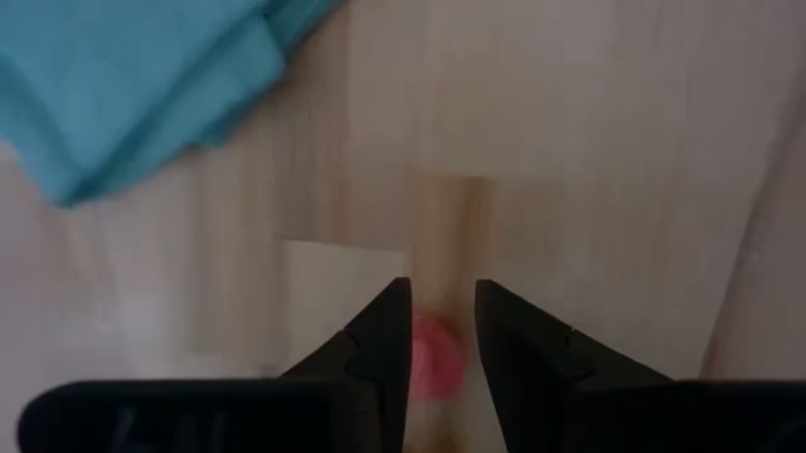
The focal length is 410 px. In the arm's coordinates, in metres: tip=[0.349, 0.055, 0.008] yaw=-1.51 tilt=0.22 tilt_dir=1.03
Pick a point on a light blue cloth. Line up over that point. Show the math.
Light blue cloth: pixel (135, 76)
Where the gripper would land: (448, 280)
Error right in the picture ≈ -0.084 m
Error up in the picture ≈ 0.060 m
Picture right, in the arm's axes = (cos(yaw), sin(yaw)) = (cos(-1.51), sin(-1.51)) = (0.061, -0.998)
Picture up, in the arm's axes = (-sin(yaw), cos(yaw)) = (0.998, 0.061)
Move = error right × picture right + error up × picture up = -0.084 × (0.061, -0.998) + 0.060 × (0.998, 0.061) = (0.055, 0.087) m
New position = tip + move = (0.349, 0.055) + (0.055, 0.087) = (0.404, 0.142) m
Length of the move = √(0.055² + 0.087²) = 0.103 m
Lined up to begin with (within 0.02 m)? 0.103 ≥ 0.02, so no
